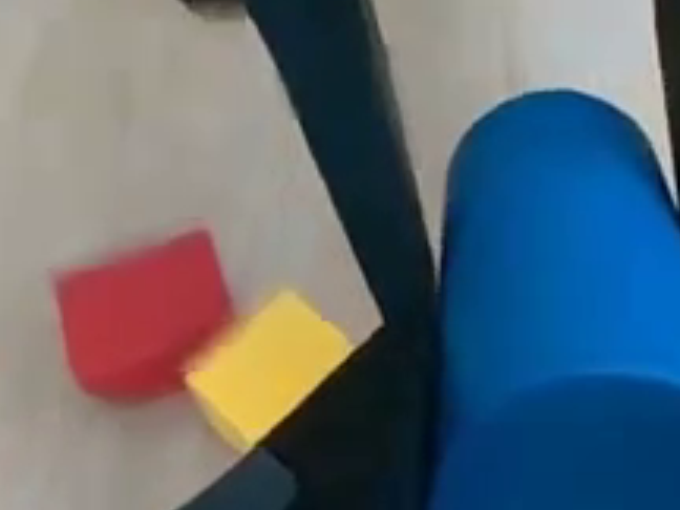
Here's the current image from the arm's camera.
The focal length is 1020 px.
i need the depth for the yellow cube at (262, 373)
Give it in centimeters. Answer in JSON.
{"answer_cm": 21.9}
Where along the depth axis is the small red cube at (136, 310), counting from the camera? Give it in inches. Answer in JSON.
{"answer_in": 9.4}
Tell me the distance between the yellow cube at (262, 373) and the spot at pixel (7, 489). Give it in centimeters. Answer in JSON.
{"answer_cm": 6.9}
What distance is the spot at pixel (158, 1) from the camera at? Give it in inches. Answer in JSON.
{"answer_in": 12.5}
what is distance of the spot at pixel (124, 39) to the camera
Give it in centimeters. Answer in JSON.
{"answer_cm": 30.9}
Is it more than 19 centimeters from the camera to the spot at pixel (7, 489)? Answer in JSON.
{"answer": true}
